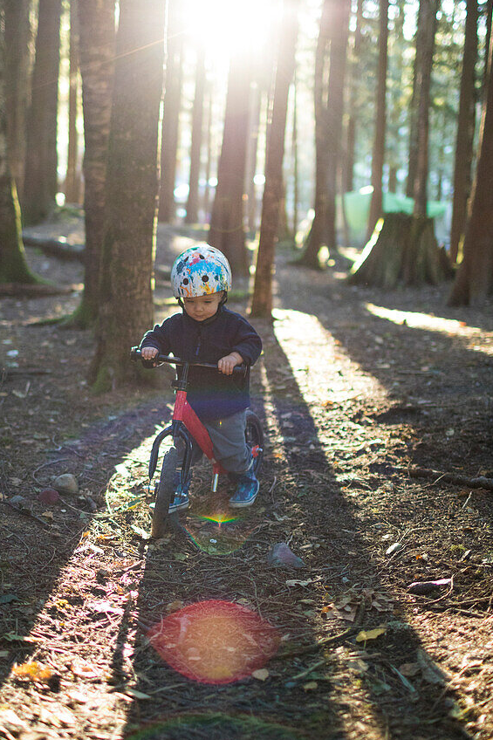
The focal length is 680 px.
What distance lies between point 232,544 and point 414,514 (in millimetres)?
1230

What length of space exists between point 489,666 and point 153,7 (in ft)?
21.2

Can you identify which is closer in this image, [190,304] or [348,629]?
[348,629]

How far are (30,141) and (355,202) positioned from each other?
2558 centimetres

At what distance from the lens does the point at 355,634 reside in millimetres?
3430

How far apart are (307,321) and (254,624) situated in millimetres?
8082

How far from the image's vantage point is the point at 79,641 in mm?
3295

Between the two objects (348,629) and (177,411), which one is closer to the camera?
(348,629)

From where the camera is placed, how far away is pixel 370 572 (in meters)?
4.02

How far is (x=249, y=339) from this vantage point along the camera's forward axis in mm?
4492

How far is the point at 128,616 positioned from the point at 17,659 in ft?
2.11

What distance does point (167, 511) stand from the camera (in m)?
4.33

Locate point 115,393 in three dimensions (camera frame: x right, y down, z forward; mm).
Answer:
(-1385, 242, 7174)

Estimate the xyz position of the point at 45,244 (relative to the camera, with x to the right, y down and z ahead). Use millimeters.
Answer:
(-4754, -2966, 15805)

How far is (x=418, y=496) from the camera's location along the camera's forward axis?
490cm

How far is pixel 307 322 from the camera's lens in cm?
1123

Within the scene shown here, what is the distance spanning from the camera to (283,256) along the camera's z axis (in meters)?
21.4

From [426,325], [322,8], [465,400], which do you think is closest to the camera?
[465,400]

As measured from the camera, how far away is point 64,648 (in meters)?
3.21

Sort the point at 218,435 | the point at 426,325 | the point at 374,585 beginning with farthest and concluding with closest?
the point at 426,325 > the point at 218,435 > the point at 374,585

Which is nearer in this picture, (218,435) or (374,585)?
(374,585)

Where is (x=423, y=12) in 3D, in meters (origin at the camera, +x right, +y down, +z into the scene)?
(4.74, -9.55, 17.85)

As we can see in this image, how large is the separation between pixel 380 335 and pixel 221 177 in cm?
468
